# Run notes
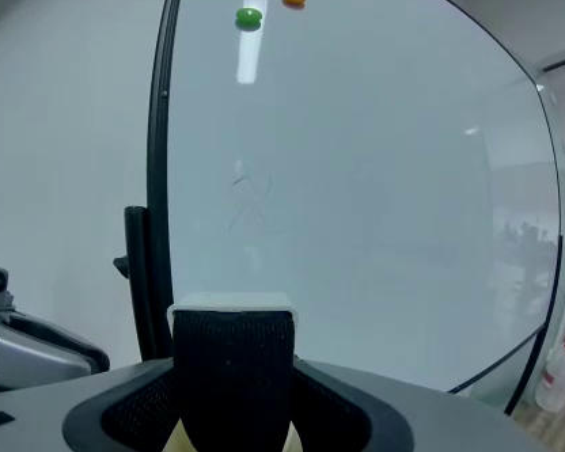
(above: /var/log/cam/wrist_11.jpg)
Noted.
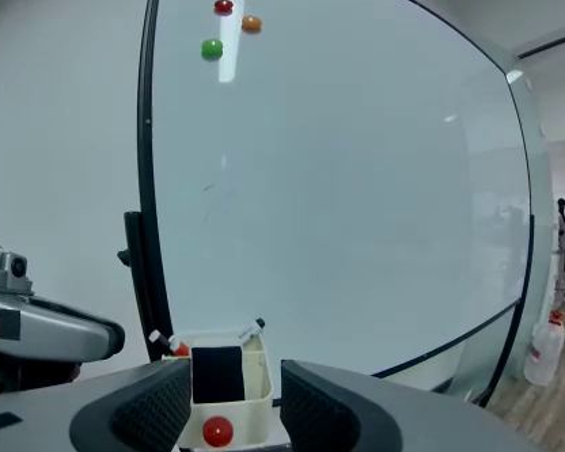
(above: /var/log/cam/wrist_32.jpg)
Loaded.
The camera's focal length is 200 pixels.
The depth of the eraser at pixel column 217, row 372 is 16.1cm.
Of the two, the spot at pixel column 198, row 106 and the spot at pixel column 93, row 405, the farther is the spot at pixel column 198, row 106.
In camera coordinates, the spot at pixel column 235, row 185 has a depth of 25.0cm.
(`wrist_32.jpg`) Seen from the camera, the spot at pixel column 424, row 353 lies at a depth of 36.5cm.
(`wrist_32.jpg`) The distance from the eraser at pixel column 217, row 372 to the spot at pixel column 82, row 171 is 30.6cm.
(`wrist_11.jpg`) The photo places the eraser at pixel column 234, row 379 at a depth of 7.3cm.
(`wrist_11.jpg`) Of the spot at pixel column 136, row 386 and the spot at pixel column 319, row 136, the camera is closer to the spot at pixel column 136, row 386.
